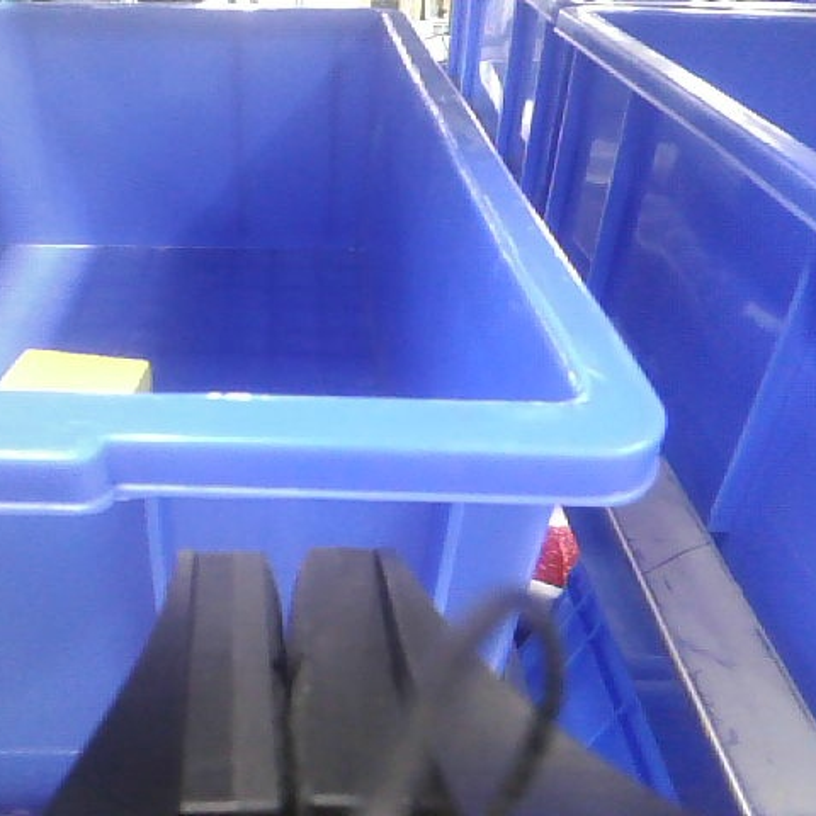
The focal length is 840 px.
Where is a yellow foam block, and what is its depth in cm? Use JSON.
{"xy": [39, 369], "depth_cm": 38.1}
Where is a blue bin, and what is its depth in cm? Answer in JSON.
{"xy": [259, 203], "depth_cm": 61.0}
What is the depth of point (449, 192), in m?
0.321
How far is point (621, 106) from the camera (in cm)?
47.5
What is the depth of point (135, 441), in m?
0.169
